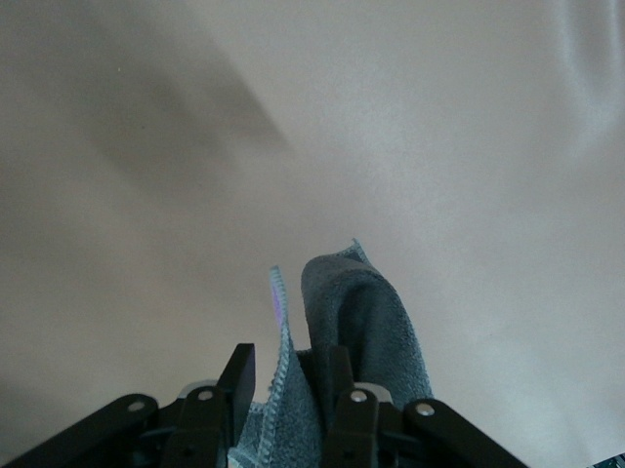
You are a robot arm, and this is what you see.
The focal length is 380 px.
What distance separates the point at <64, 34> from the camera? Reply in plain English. From where the picture was taken, the point at <64, 34> is about 319 mm away.
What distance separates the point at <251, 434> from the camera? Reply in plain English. From where the picture was taken, the point at <251, 434> is about 159 mm away.
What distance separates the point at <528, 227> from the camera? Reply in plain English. From where the picture was taken, the point at <528, 227> is about 523 mm away.
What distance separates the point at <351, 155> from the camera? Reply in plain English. From where the picture was taken, the point at <351, 155> is about 421 mm away.
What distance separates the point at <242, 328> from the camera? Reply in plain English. From where the picture was taken, the point at <242, 328> is about 535 mm away.
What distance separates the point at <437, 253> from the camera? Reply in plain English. From where the picture was taken, the point at <437, 253> is about 521 mm away.
